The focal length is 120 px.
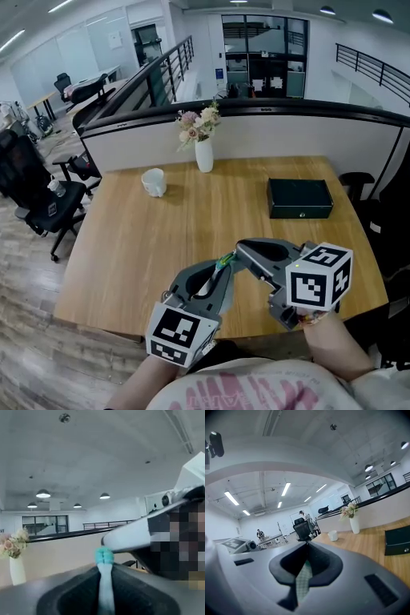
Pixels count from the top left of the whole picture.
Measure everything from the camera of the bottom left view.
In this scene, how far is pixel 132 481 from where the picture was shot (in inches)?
211.33

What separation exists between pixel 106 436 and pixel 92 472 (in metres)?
2.080

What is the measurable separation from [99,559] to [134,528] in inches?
1.89

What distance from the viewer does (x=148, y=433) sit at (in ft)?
9.880

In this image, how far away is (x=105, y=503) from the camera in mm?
6586

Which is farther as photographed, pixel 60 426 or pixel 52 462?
pixel 52 462

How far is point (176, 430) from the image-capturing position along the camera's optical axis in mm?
2460

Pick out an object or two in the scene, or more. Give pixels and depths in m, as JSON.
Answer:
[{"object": "pouch", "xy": [142, 534], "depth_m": 0.116}]

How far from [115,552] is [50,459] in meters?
4.472

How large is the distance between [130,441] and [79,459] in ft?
6.192

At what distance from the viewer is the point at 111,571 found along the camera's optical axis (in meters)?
0.103

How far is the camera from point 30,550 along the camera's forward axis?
0.614 metres

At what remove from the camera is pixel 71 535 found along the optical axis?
81.1 cm

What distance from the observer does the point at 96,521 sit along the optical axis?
6.513m

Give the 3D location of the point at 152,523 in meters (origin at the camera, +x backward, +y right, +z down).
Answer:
(-0.114, 0.050, 0.012)

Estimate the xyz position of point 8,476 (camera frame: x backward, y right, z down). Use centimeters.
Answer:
(-399.7, -391.9, -148.5)

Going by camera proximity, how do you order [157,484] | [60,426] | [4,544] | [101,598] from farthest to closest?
[157,484]
[60,426]
[4,544]
[101,598]

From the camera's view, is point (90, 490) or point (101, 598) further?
point (90, 490)
